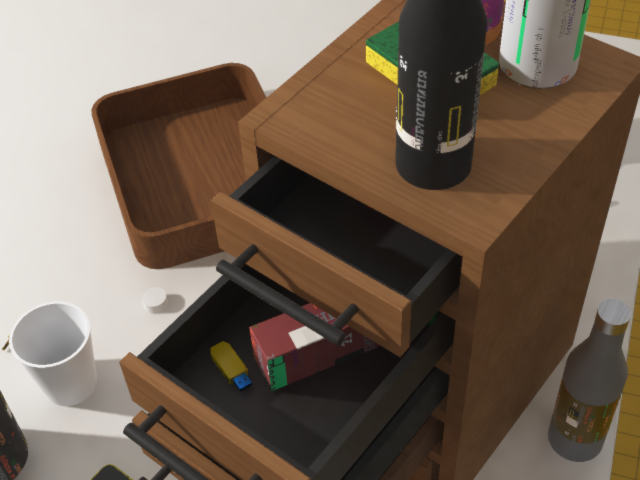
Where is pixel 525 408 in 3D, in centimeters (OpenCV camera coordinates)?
(23.0, 18.9, 112.7)

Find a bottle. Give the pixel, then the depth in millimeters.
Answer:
(591, 386), 978 millimeters

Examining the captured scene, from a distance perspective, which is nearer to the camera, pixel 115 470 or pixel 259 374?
pixel 259 374

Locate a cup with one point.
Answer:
(55, 343)

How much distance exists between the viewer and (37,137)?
144.9 centimetres

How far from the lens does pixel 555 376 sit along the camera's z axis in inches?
45.46

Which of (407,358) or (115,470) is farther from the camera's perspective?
(115,470)

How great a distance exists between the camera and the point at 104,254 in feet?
4.266

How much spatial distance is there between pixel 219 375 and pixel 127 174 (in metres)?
0.595

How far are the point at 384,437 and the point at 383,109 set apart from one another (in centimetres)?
27.6

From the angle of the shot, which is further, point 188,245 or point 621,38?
point 621,38

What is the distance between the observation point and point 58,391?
3.675 ft

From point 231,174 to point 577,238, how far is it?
0.572 metres

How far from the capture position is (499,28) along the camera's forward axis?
889 mm

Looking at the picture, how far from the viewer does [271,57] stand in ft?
5.073

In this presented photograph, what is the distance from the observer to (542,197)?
2.585 ft

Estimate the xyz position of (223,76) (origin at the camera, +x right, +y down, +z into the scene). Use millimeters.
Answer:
(-139, -235, 1449)

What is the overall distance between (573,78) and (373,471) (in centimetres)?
37.5

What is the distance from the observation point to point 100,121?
55.45 inches
